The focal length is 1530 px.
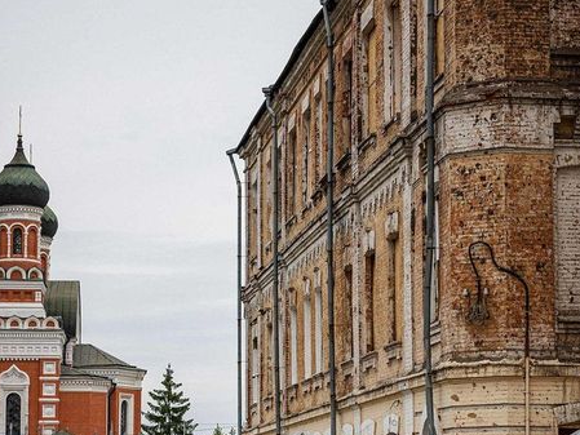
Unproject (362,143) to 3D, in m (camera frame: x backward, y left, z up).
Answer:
(-30.84, -1.46, 1.48)

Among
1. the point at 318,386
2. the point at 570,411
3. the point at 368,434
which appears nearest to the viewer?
the point at 570,411

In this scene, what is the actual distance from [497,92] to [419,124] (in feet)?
9.10

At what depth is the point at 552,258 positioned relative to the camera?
22816 millimetres

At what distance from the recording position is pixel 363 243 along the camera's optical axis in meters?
30.7

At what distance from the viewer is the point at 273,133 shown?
137ft

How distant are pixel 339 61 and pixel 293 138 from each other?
18.5ft

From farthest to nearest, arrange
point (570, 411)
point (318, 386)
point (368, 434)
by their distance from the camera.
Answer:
point (318, 386) > point (368, 434) > point (570, 411)

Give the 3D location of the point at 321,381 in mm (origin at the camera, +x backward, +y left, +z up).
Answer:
(-34992, -714, -3776)

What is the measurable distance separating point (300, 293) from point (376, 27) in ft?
30.6

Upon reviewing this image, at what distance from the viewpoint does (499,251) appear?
74.7 ft

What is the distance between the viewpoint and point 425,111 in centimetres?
2470

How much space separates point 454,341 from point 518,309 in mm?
1107

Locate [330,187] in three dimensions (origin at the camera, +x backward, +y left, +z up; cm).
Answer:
(-3341, -88, 65)

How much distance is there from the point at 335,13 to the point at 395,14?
469cm

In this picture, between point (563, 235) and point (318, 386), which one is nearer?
point (563, 235)

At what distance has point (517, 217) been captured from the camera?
22.8 metres

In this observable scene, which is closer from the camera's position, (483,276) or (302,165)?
(483,276)

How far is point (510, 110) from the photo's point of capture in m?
22.9

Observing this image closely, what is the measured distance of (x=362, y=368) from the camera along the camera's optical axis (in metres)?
30.7

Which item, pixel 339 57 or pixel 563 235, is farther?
pixel 339 57

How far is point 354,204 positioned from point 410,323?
5427 mm

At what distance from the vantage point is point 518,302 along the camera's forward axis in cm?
2271
